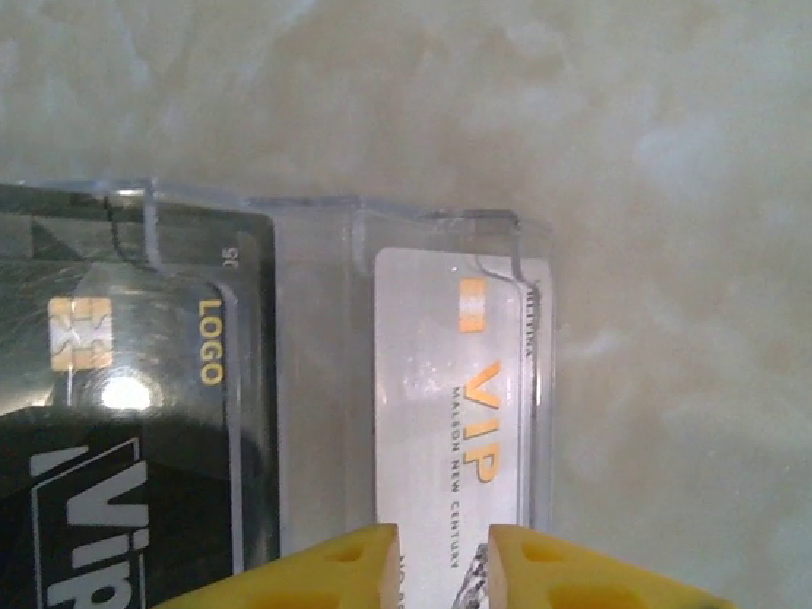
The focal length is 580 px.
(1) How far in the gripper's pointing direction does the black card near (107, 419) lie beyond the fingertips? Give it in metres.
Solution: 0.006
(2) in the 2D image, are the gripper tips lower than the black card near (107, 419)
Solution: yes
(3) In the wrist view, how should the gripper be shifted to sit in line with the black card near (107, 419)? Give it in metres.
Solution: 0.053 to the left, 0.022 up
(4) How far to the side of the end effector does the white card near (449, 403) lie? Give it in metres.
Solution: 0.001 to the right
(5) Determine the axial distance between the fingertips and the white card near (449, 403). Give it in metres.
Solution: 0.031
